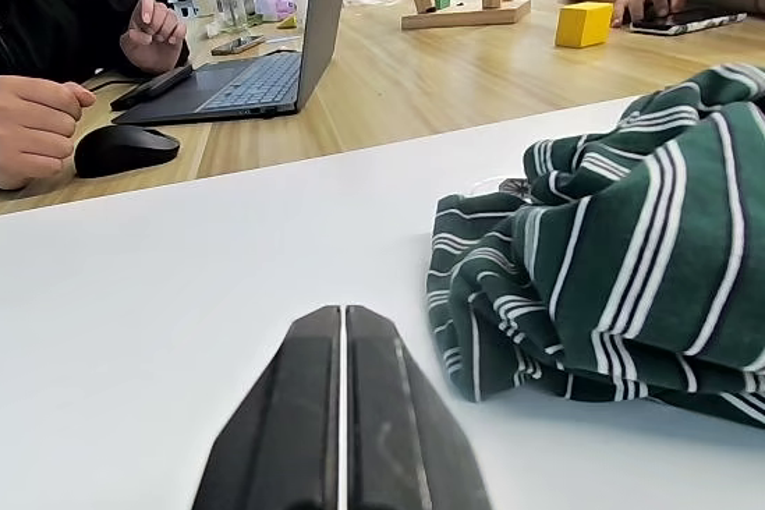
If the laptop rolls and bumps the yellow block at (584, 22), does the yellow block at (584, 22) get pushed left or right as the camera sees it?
right
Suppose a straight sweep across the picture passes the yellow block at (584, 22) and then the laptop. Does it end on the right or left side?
left
